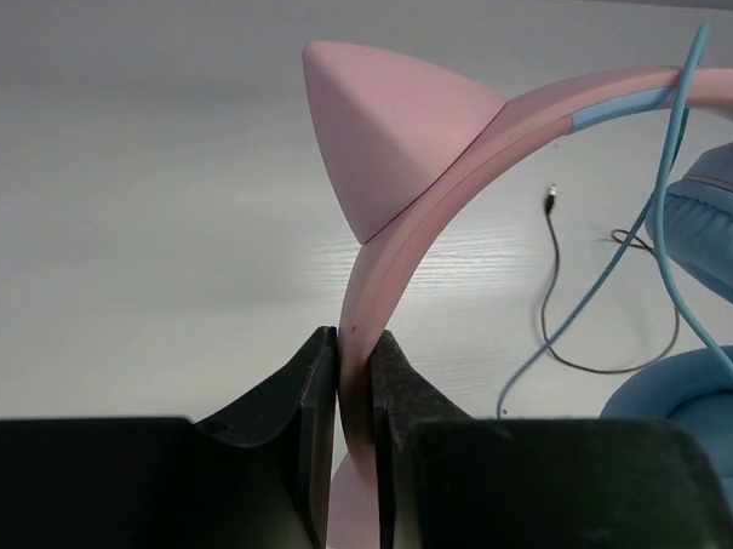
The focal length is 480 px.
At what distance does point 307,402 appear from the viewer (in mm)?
88

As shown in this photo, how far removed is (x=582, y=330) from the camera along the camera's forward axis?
0.487 meters

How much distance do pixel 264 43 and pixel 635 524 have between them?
538 millimetres

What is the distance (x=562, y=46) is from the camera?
1.829 feet

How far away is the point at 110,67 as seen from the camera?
1.489ft

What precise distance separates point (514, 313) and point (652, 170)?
252 millimetres

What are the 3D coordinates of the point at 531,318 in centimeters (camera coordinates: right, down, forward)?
(16.8, 4.5, 48.0)

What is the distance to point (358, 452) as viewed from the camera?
0.128m

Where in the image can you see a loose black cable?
(557, 255)

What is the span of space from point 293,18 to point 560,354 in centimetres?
44.5

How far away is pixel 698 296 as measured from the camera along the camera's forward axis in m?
0.521

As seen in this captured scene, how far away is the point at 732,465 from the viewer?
0.149 meters

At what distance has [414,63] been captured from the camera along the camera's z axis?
0.377ft

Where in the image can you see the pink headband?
(467, 146)

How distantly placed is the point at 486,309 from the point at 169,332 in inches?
11.77

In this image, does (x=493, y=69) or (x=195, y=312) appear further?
(x=493, y=69)

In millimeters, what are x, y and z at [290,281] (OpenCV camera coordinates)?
(-71, 7, 443)

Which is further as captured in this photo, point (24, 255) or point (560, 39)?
point (560, 39)

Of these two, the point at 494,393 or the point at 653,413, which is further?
the point at 494,393
